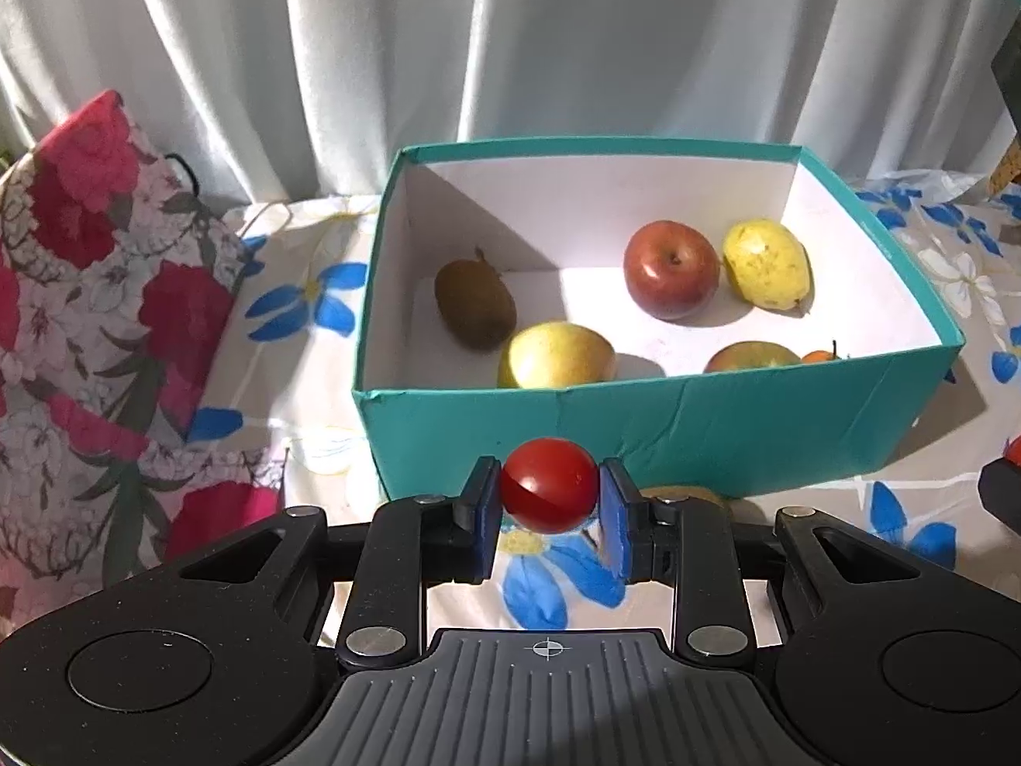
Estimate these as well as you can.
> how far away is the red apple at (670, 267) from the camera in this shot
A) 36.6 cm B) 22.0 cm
A
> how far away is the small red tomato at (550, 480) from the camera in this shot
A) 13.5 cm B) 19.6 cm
A
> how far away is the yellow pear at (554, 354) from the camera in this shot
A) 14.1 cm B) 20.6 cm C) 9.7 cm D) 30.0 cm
D
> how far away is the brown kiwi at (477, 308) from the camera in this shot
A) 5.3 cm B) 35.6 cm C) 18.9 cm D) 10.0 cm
B
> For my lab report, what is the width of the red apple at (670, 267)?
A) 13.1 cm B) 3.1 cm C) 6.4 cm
C
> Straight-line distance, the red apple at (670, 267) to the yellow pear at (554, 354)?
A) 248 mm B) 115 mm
B
